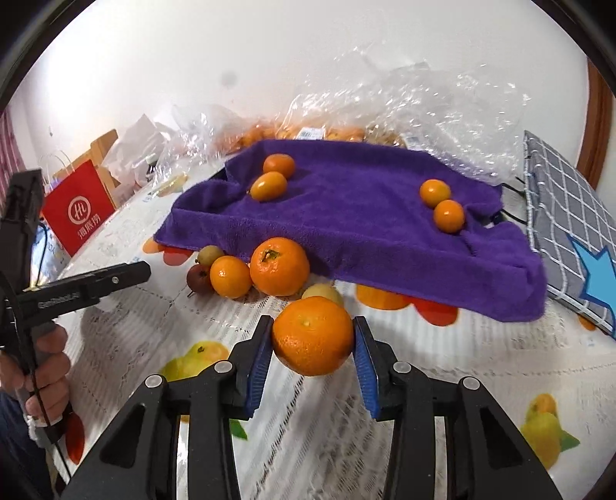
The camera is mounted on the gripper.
(1) Which is closer to where the photo was taken from, the dark red fruit at (197, 278) or pixel (326, 372)? Tell me briefly.
Solution: Going with pixel (326, 372).
(2) Is pixel (177, 247) or pixel (259, 67) the nearer one? Tell me briefly.
Solution: Going with pixel (177, 247).
(3) I want to know how far the dark red fruit at (197, 278) is from pixel (167, 249). Tell me briefly.
Solution: About 91 mm.
(4) Find the real distance, not the image one, between pixel (177, 247) and pixel (326, 372). Tell me briefly.
Solution: Approximately 207 mm.
(5) Say the depth of pixel (167, 249). Tell me briefly.
Solution: Looks like 225 mm.
